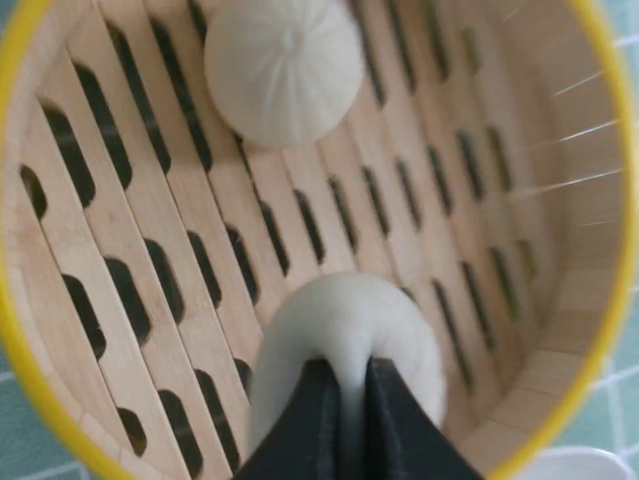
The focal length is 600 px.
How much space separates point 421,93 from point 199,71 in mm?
83

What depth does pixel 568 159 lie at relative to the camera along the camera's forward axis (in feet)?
0.801

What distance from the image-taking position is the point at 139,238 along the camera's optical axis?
0.203 metres

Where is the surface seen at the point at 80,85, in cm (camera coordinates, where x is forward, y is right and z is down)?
(19.7, -7.8, -5.0)

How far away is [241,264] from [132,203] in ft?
0.140

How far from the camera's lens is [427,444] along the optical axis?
8.3cm

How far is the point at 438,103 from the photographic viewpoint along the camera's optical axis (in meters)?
0.232

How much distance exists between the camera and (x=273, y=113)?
0.644 feet

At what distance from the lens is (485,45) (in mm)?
236

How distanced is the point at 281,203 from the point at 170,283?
0.160 ft

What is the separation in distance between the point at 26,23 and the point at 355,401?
0.137 meters

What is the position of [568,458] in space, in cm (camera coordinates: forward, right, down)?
(25.6, 10.6, 9.3)

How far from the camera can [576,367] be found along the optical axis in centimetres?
22.3

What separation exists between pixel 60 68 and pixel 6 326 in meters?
0.087

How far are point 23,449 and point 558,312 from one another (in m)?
0.210

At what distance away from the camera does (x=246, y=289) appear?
216mm

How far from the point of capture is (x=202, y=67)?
20.6cm

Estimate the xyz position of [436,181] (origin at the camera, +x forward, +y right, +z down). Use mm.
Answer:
(235, 46, -23)
